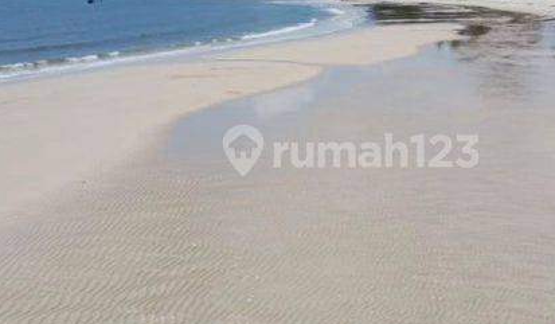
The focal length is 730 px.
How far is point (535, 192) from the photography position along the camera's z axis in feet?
22.8

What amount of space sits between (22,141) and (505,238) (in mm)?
7324

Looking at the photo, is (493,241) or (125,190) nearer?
(493,241)

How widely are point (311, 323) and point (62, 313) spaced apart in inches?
64.0

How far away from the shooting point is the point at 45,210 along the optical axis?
7135 mm

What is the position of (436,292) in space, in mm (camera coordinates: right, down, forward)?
(1073, 883, 4865)

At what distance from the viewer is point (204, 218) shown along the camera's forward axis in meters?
6.68

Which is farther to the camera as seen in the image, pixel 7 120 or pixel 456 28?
pixel 456 28

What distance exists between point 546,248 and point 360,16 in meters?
54.2

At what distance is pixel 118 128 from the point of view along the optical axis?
11539 mm

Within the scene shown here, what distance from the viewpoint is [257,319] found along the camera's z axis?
15.2 ft

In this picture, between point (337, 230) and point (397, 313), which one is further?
point (337, 230)

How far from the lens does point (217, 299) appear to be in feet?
16.3

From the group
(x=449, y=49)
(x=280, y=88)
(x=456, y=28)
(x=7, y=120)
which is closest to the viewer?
(x=7, y=120)

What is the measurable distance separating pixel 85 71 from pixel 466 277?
18455 millimetres

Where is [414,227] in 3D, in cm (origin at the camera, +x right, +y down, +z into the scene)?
(118, 57, 619)

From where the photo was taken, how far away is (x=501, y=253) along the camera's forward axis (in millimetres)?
5483

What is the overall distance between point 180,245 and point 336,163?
9.78 feet

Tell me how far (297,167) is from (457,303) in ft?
13.0

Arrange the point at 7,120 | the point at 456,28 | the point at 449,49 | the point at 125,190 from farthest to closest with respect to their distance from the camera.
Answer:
the point at 456,28 > the point at 449,49 > the point at 7,120 > the point at 125,190

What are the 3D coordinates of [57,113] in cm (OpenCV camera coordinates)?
(-385, -86, 1328)

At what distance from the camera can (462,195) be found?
7.00 metres

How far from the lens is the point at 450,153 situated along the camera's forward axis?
28.5 ft
